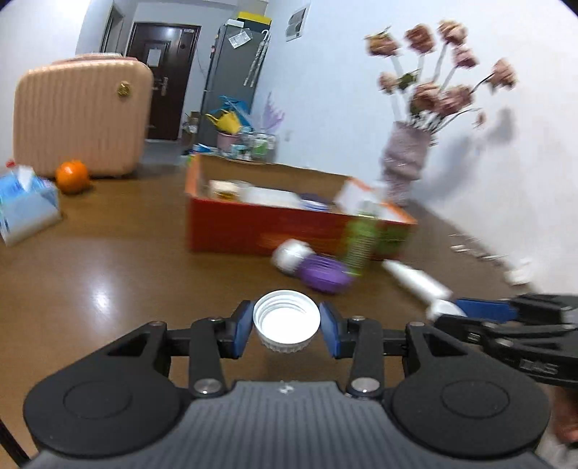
What distance separates the spot at 274,317 from the camera?
(A) 8 in
(B) 4 in
(C) 6 in
(D) 3 in
Answer:
(C) 6 in
What distance separates the spot at 399,157 from the camera?
(A) 55 in
(B) 39 in
(C) 27 in
(D) 19 in
Answer:
(C) 27 in
What distance separates the spot at 322,67 from the camera?
(A) 128 in
(B) 60 in
(C) 28 in
(D) 13 in
Answer:
(B) 60 in
What distance separates the spot at 181,167 from the camera?
(A) 45 in
(B) 23 in
Answer:
(B) 23 in
What distance separates the spot at 395,125 from the camera?
(A) 46 in
(B) 16 in
(C) 27 in
Answer:
(C) 27 in
What distance separates the spot at 236,56 from the camera?
(A) 39 in
(B) 97 in
(C) 62 in
Answer:
(B) 97 in
